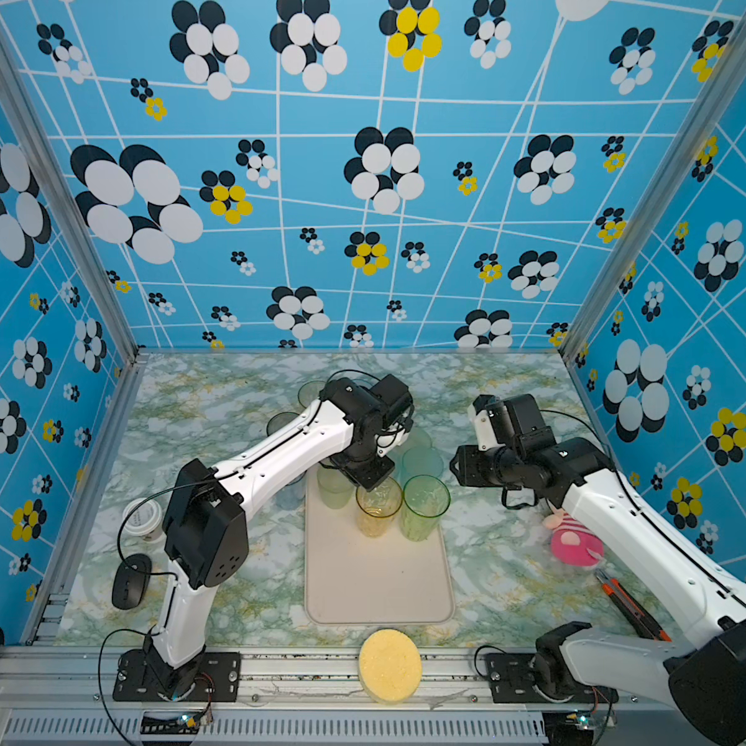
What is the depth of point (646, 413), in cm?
98.5
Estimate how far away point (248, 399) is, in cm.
112.7
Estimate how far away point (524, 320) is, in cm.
120.4
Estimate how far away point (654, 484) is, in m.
0.949
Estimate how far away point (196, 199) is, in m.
0.956
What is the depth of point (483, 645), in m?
0.769
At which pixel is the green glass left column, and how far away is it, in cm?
(422, 493), 84.5 cm
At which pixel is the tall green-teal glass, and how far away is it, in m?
(425, 460), 0.883 m
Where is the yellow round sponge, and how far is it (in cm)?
(391, 669), 73.2 cm
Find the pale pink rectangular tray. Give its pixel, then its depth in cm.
(357, 577), 84.4 cm
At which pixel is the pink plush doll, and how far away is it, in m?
(572, 543), 0.830 m
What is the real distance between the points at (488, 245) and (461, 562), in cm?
68.7
